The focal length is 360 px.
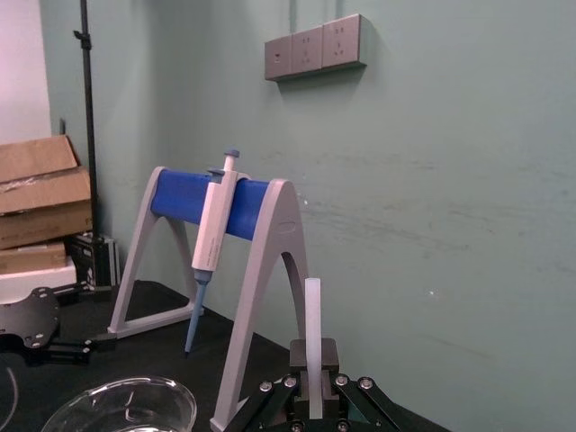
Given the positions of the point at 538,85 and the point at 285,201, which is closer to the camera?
the point at 285,201

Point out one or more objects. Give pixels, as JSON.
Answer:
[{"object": "rod", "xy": [312, 318]}]

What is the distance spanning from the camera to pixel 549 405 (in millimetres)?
555

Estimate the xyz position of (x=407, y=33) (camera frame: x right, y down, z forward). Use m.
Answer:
(0.212, -0.345, 0.645)

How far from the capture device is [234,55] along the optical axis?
0.967 m

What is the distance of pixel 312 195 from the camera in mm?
831

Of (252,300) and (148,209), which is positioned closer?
(252,300)

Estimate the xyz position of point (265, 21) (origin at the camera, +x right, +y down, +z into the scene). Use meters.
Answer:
(-0.064, -0.500, 0.877)

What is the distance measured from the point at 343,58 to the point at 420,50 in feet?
0.477

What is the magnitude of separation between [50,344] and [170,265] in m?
1.057

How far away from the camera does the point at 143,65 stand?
131.9 cm

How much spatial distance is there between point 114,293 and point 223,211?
1.556ft

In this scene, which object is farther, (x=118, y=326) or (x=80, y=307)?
(x=80, y=307)

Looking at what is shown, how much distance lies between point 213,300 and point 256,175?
1.492ft

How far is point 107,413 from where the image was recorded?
26.7cm

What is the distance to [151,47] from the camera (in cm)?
126.5

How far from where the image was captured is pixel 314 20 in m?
0.778

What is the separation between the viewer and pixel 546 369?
551 mm
